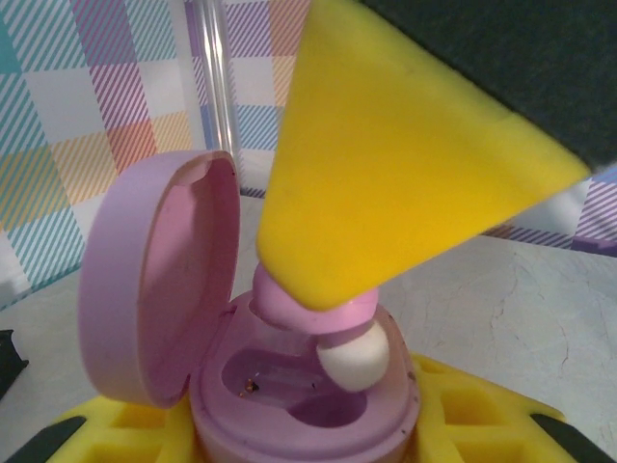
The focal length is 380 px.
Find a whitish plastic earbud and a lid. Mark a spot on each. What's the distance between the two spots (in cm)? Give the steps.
Whitish plastic earbud: at (354, 362), depth ≈ 5.8 cm
Lid: at (161, 255), depth ≈ 6.7 cm
Offset in the image plane ≈ 3.7 cm
Depth offset = 6.7 - 5.8 = 0.9 cm
Straight-line distance = sqrt(offset in the image plane^2 + depth offset^2) = sqrt(3.7^2 + 0.9^2) = 3.8 cm
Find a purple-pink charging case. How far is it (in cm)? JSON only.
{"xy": [164, 335], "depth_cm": 6.7}
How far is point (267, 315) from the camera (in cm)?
6.3
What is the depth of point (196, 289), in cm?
8.5
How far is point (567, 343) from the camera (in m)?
0.37
